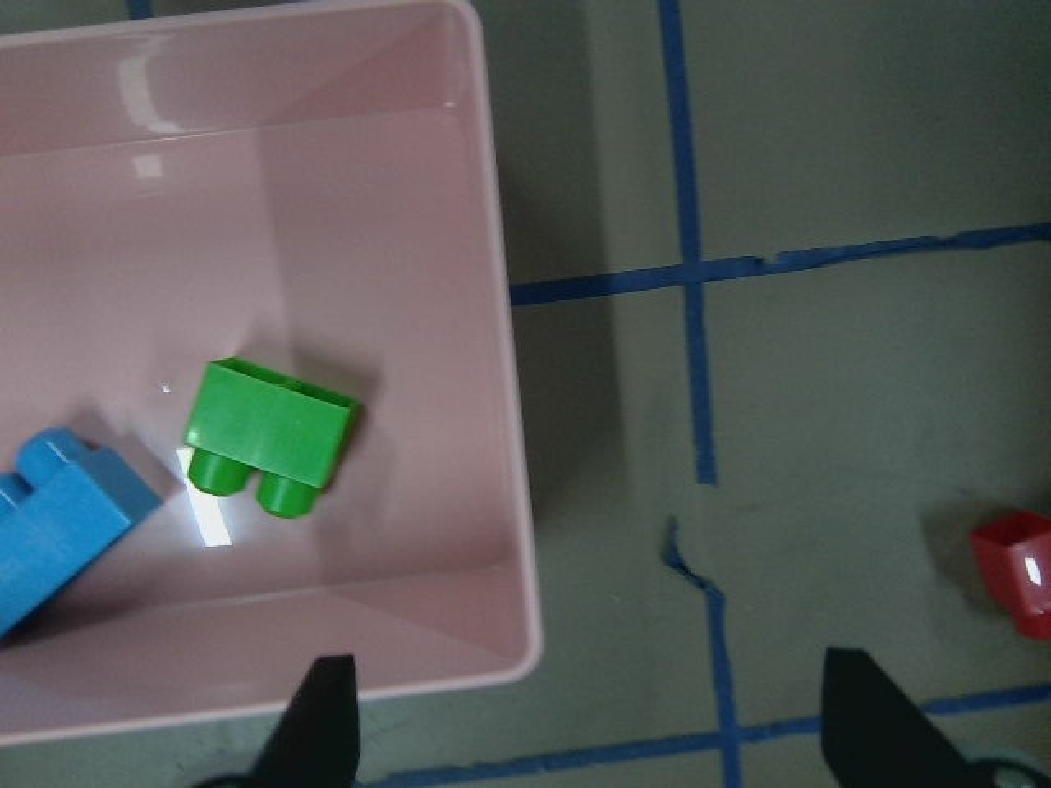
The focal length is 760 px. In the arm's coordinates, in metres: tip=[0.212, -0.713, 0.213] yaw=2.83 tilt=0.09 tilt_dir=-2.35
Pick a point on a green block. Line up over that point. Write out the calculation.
Green block: at (279, 426)
Going straight down, the gripper lands at: (537, 499)
Offset right in the picture ≈ -0.112 m
Offset up in the picture ≈ 0.042 m
Picture right, in the arm's axes = (cos(yaw), sin(yaw)) = (cos(2.83), sin(2.83)) = (-0.952, 0.307)
Picture up, in the arm's axes = (-sin(yaw), cos(yaw)) = (-0.307, -0.952)
Move = offset right * picture right + offset up * picture up = -0.112 * (-0.952, 0.307) + 0.042 * (-0.307, -0.952) = (0.094, -0.074) m
Target = tip + move = (0.212, -0.713) + (0.094, -0.074) = (0.306, -0.787) m
Distance to move = sqrt(0.094^2 + (-0.074)^2) = 0.120 m
Already lined up (within 0.02 m)? 0.120 >= 0.02, so no
